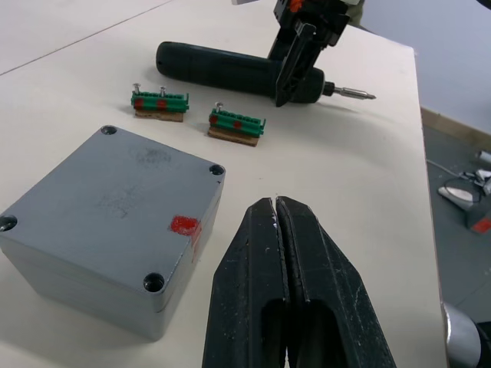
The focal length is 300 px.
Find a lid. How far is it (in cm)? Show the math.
Position in the image: (111, 195)
Endpoints: (41, 180), (194, 232)
Span in pixels = sqrt((194 - 41)^2 + (232 - 180)^2) = 162 px
Physical span: about 7.3 cm
Depth = focal length * physical span / span in pixels = 300 * 7.3 / 162 = 13.5 cm
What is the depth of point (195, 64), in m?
0.291
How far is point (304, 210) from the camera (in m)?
0.081
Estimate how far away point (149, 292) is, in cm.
11.0
